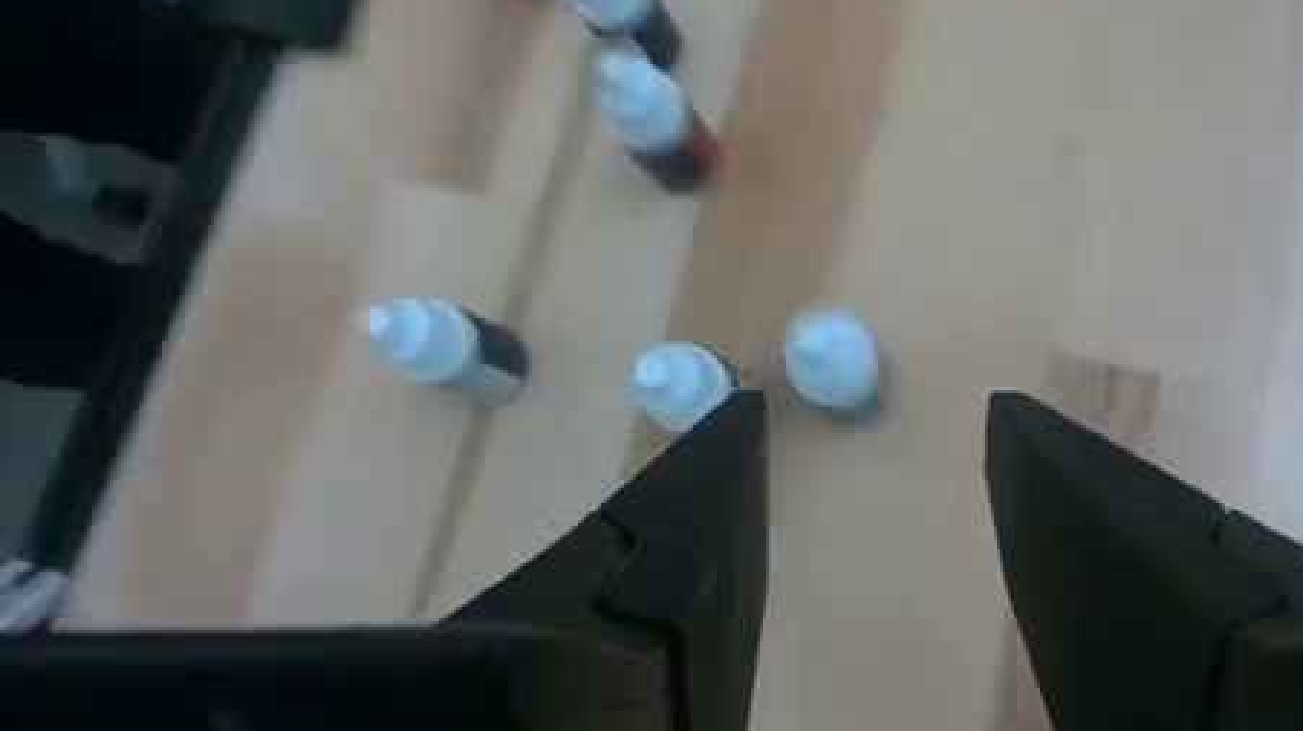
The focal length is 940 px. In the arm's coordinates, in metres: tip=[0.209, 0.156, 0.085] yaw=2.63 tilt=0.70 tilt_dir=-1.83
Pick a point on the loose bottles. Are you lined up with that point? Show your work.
Loose bottles: pixel (677, 382)
Where the gripper would land if lowered vertically: (935, 492)
Error right in the image: about -0.044 m
Error up in the image: about 0.018 m
Image right, in the arm's axes = (cos(yaw), sin(yaw)) = (cos(2.63), sin(2.63)) = (-0.872, 0.490)
Image up, in the arm's axes = (-sin(yaw), cos(yaw)) = (-0.490, -0.872)
Move = error right * image right + error up * image up = -0.044 * (-0.872, 0.490) + 0.018 * (-0.490, -0.872) = (0.030, -0.037) m
New position = tip + move = (0.209, 0.156) + (0.030, -0.037) = (0.239, 0.119) m
Length of the move = sqrt(0.030^2 + (-0.037)^2) = 0.048 m
Lined up (within 0.02 m)? 0.048 >= 0.02, so no
